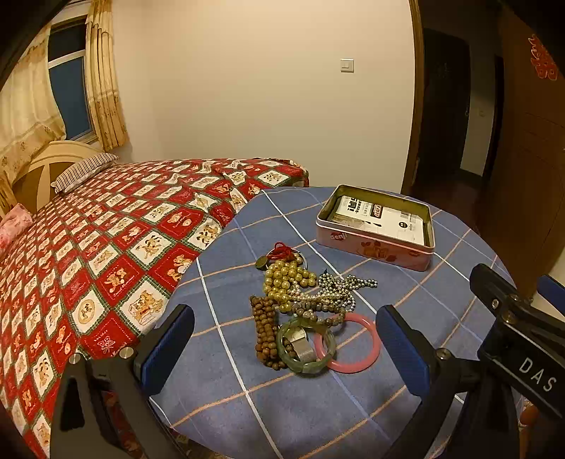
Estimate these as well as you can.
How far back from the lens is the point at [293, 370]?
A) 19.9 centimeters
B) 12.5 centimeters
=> A)
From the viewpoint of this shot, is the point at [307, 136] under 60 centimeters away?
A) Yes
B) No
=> B)
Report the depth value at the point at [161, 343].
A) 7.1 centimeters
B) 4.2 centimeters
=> A)
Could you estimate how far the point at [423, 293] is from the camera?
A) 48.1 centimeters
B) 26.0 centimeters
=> B)
